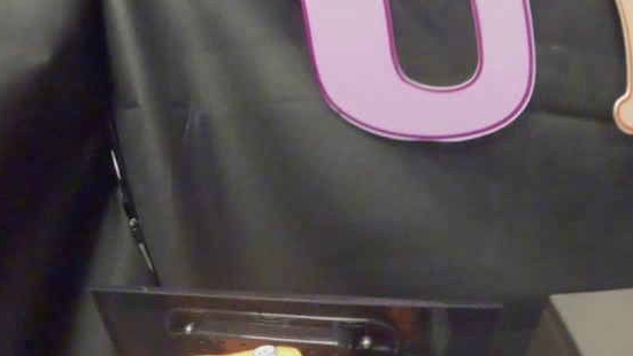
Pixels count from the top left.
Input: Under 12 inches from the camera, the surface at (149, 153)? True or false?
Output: false
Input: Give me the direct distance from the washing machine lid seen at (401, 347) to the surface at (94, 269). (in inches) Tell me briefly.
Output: Straight line: 15.7 inches.
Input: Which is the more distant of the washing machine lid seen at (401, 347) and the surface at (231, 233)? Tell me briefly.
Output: The surface at (231, 233), it's more distant.
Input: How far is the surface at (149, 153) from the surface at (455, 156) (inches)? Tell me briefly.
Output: Somewhere around 14.7 inches.
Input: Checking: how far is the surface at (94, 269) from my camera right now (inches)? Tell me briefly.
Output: Roughly 16.7 inches from the viewpoint.
